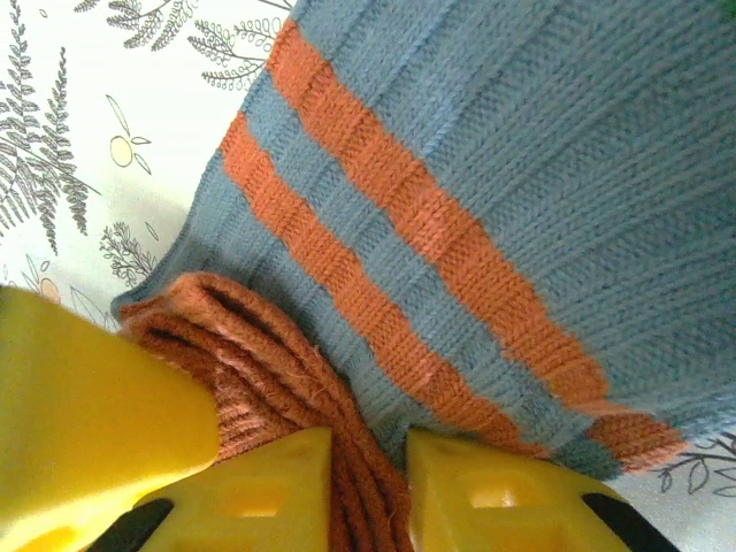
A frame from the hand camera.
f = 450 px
What distance separates the blue sock at pixel (552, 173) from the camera?
60 millimetres
What distance separates the flowered table at pixel (102, 127) from the camera?
115 millimetres
What distance separates point (677, 289) from the camera?
56 millimetres
What distance separates point (106, 259) from the camera?
129 millimetres
